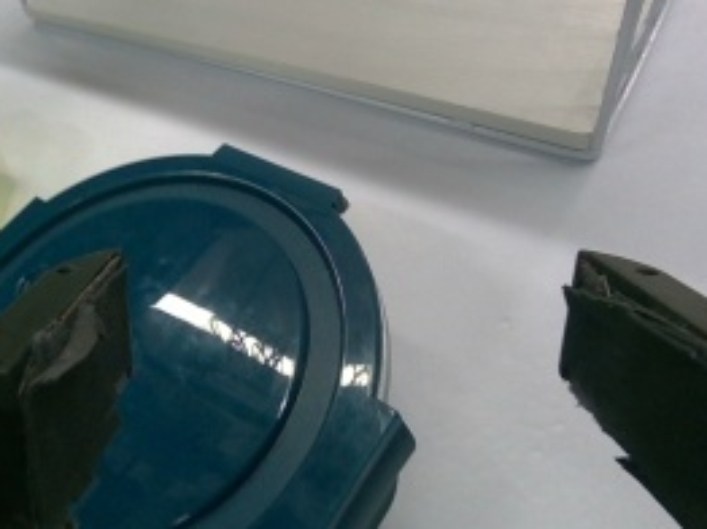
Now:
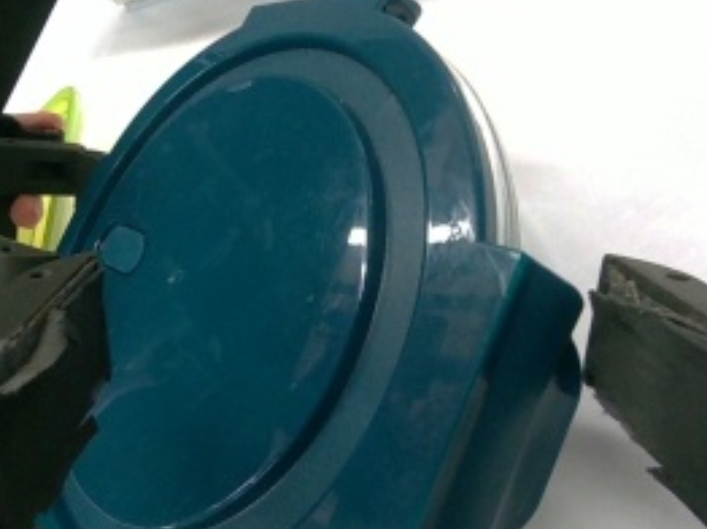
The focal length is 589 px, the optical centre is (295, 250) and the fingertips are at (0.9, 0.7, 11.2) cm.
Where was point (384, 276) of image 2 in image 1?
[299, 396]
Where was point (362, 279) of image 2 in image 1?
[283, 399]
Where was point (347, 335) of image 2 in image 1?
[264, 436]
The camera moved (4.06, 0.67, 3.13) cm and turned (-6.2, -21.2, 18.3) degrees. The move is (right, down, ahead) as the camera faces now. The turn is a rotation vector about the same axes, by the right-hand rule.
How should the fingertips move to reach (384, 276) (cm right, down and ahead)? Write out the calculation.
Match in image 1: (299, 396)
Lens distortion: small
Corrected for the turn = (299, 396) rotated by (6.2, 21.2, -18.3) degrees = (562, 294)
Disparity in x = 562 - 384 = 178 px
Pixels from centre = 562 - 295 = 267 px
Depth = (focal length * move right - pixels from centre * move ahead) / disparity = (589 * 4.06 - 267 * 3.13) / 178 = (2391.34 - 835.71) / 178 = 1555.63 / 178 = 8.7 cm
Right of the camera = (x - centre x) * depth / focal length = (384 - 295) * 8.7 / 589 = 1.3 cm
Down from the camera = (y - centre y) * depth / focal length = (276 - 250) * 8.7 / 589 = 0.4 cm
Offset = (right, down, depth) - fingertips = (1.3, 0.4, 8.7) - (0.9, 0.7, 11.2) = (0.4, -0.3, -2.5) cm
Is that point where the fingertips would close? maybe
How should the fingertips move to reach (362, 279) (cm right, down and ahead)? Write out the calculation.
Match in image 1: (283, 399)
Lens distortion: small
Corrected for the turn = (283, 399) rotated by (6.2, 21.2, -18.3) degrees = (545, 302)
Disparity in x = 545 - 362 = 183 px
Pixels from centre = 545 - 295 = 250 px
Depth = (focal length * move right - pixels from centre * move ahead) / disparity = (589 * 4.06 - 250 * 3.13) / 183 = (2391.34 - 782.5) / 183 = 1608.84 / 183 = 8.8 cm
Right of the camera = (x - centre x) * depth / focal length = (362 - 295) * 8.8 / 589 = 1.0 cm
Down from the camera = (y - centre y) * depth / focal length = (279 - 250) * 8.8 / 589 = 0.4 cm
Offset = (right, down, depth) - fingertips = (1.0, 0.4, 8.8) - (0.9, 0.7, 11.2) = (0.1, -0.3, -2.4) cm
Is that point where the fingertips would close? yes
